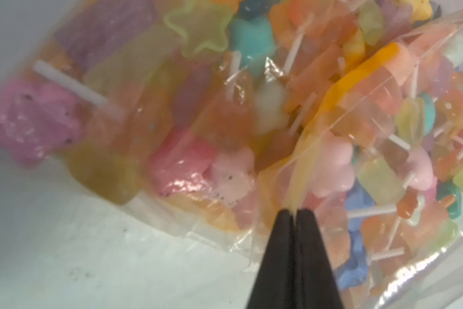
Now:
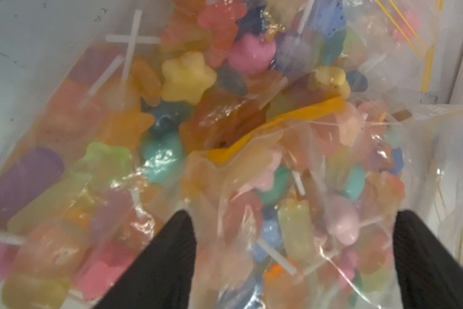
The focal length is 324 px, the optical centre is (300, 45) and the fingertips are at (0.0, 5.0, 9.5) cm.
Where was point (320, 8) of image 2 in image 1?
out of view
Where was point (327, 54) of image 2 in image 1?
out of view
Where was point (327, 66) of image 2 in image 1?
out of view
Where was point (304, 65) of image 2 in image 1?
out of view
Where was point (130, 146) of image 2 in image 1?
[231, 7]
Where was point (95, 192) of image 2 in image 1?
[186, 58]
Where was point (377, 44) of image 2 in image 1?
out of view
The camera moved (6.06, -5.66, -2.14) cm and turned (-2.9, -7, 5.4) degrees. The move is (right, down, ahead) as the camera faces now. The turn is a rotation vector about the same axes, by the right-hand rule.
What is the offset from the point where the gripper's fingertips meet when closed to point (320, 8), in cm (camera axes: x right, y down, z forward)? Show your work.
In image 1: out of view, so can't triangulate
Estimated depth ≈ 17.4 cm
Right of the camera ≈ 1.1 cm
Down from the camera ≈ -1.8 cm
From the fingertips = (right, down, depth) - fingertips = (1.1, -1.8, 17.4) - (0.0, 5.0, 9.5) = (1.1, -6.8, 7.9) cm
Between the fingers? no
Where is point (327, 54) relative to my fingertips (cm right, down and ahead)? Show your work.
In image 1: out of view, so can't triangulate
Estimated depth ≈ 18.2 cm
Right of the camera = (x - centre x) * depth / focal length = (327 - 300) * 18.2 / 324 = 1.5 cm
Down from the camera = (y - centre y) * depth / focal length = (54 - 45) * 18.2 / 324 = 0.5 cm
From the fingertips = (right, down, depth) - fingertips = (1.5, 0.5, 18.2) - (0.0, 5.0, 9.5) = (1.5, -4.5, 8.7) cm
Between the fingers? no
